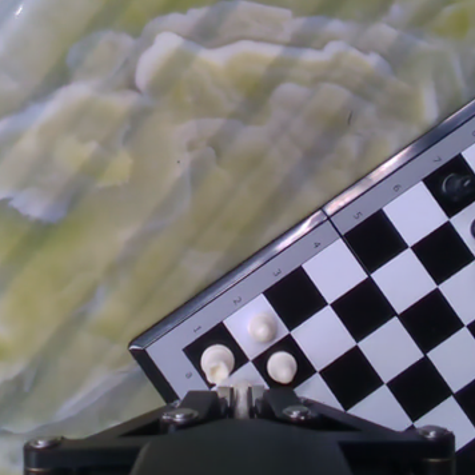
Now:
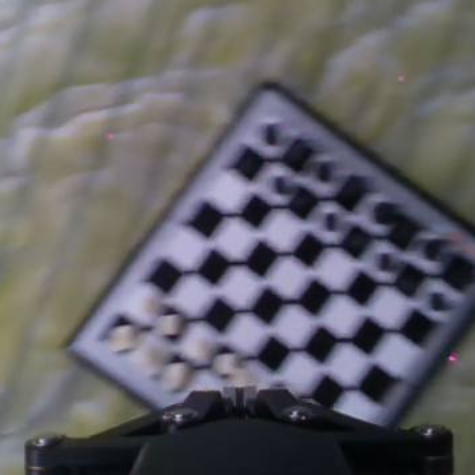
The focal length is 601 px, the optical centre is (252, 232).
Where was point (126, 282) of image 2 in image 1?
[238, 284]
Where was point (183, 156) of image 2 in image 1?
[362, 143]
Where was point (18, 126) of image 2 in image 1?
[157, 27]
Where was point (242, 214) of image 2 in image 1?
[420, 246]
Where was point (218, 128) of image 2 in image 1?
[420, 123]
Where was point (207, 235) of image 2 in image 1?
[367, 262]
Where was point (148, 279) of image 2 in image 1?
[270, 292]
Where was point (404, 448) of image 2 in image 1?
on the gripper
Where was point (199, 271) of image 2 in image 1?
[343, 305]
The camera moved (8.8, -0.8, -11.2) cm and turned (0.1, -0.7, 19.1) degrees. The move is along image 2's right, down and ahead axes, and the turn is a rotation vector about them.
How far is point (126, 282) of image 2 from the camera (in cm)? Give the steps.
Match in image 1: (238, 284)
Lens distortion: small
Corrected for the turn = (238, 284) rotated by (-0.1, 0.7, -19.1) degrees = (263, 286)
Shift in x = 263 - 126 = 137 px
Pixels from centre = 263 - 252 = 11 px
Depth = (focal length * move right - pixels from centre * move ahead) / shift = (601 * 8.8 - 11 * (-11.2)) / 137 = (5288.8 - (-123.2)) / 137 = 5412 / 137 = 39.5 cm
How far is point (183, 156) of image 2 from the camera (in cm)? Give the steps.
Match in image 1: (362, 143)
Lens distortion: small
Corrected for the turn = (362, 143) rotated by (-0.1, 0.7, -19.1) degrees = (334, 112)
Shift in x = 334 - 183 = 151 px
Pixels from centre = 334 - 252 = 82 px
Depth = (focal length * move right - pixels from centre * move ahead) / shift = (601 * 8.8 - 82 * (-11.2)) / 151 = (5288.8 - (-918.4)) / 151 = 6207.2 / 151 = 41.1 cm
